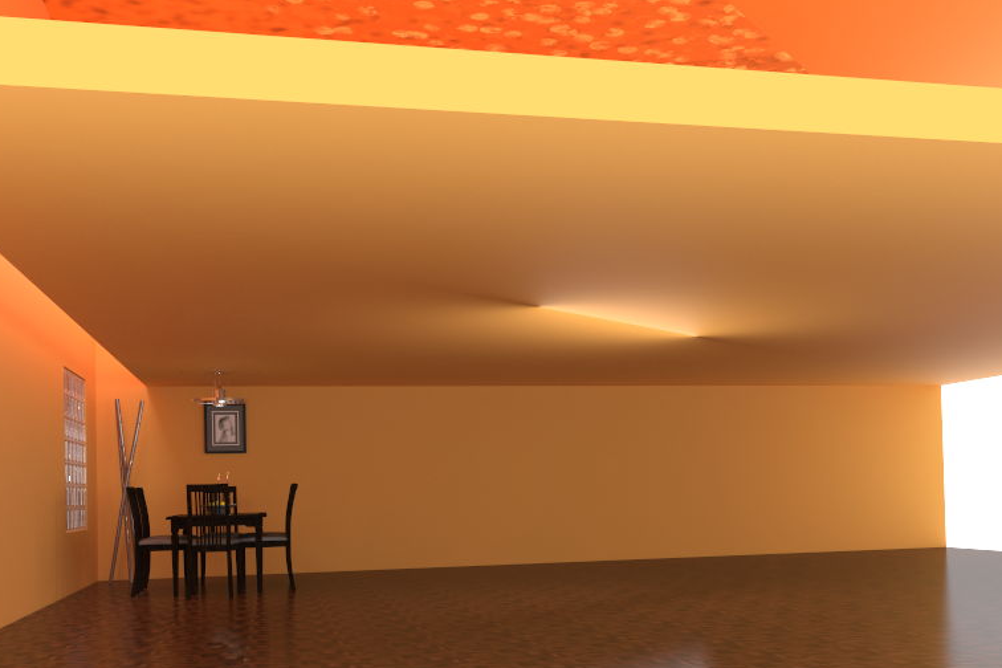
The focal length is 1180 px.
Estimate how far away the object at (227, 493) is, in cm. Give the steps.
Edge pixels: (227, 471), (228, 514)
Physical size ≈ 32.0 cm
Apparent size = √((228 − 227)² + (514 − 471)²) = 43 px
Distance from the camera = focal length × physical size / apparent size = 1180 × 32.0 / 43 = 878.1 cm
